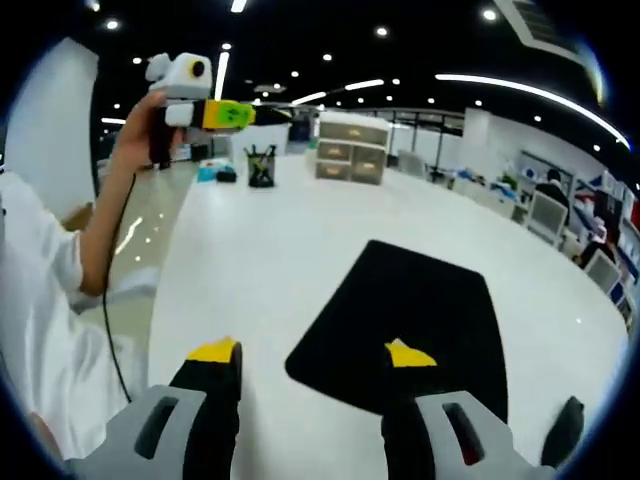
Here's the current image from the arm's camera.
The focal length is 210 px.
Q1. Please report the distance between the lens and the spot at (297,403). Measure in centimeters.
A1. 11.6

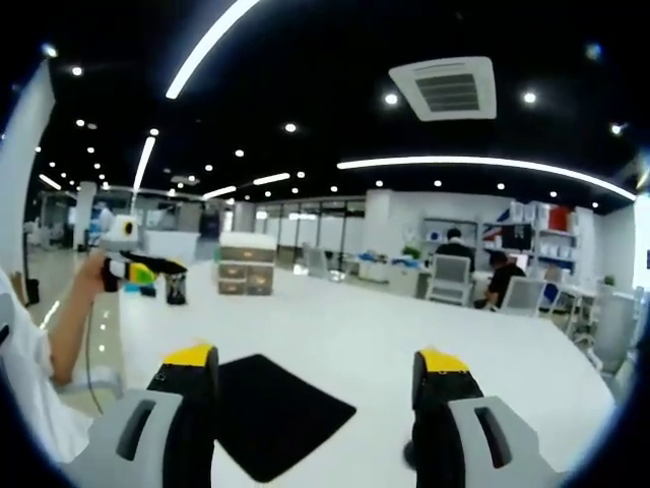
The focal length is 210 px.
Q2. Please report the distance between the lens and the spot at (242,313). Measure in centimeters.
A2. 65.7

